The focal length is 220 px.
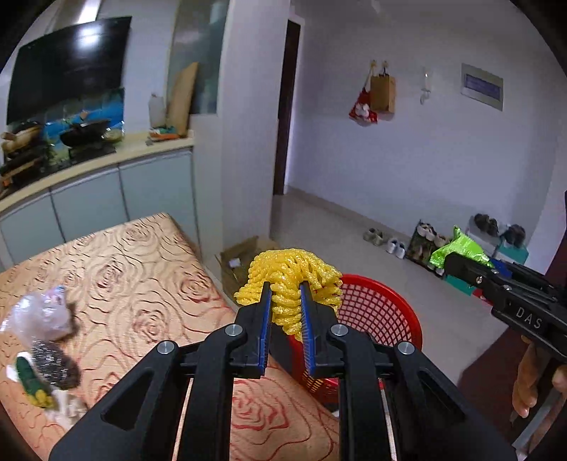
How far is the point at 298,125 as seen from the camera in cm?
211.4

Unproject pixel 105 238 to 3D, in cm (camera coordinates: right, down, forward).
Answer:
(-39.1, 0.6, 36.2)

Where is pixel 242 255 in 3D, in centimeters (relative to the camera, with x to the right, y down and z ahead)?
(-21.1, 10.2, 112.2)

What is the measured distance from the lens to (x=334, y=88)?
167.4cm

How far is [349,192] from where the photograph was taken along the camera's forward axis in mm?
2009

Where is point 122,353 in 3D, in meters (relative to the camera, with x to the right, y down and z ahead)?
(-0.192, 0.141, 0.179)

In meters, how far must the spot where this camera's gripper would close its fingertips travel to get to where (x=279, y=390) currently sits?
0.134

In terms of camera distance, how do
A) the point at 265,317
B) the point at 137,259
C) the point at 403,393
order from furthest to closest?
the point at 137,259
the point at 265,317
the point at 403,393

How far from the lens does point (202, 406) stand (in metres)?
0.040

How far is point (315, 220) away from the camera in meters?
1.993

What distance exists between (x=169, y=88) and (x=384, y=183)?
1.835 metres

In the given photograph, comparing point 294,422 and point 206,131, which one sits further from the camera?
point 206,131

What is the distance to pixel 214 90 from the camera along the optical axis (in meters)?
0.714

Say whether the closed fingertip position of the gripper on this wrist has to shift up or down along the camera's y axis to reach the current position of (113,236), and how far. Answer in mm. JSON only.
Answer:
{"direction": "up", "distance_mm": 33}

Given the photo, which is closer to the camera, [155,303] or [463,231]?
[155,303]

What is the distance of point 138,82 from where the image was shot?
909mm

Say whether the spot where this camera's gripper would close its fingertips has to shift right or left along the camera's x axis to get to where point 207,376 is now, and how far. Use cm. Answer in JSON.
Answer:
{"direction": "left", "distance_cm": 2.2}

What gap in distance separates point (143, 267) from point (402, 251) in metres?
1.728

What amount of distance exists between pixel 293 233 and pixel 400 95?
4.855ft

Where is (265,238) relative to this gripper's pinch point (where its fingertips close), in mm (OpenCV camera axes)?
(-98, -19, 1115)

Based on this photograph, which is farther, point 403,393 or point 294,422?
point 294,422

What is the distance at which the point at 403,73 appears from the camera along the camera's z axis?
3.954 feet

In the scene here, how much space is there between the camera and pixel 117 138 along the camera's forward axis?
98.4cm

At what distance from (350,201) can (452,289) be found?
1249mm

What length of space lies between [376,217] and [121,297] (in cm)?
200.0

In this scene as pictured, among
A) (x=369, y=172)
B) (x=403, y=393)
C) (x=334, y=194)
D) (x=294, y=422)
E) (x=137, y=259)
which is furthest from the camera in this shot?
(x=334, y=194)

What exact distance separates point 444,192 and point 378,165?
2.058 ft
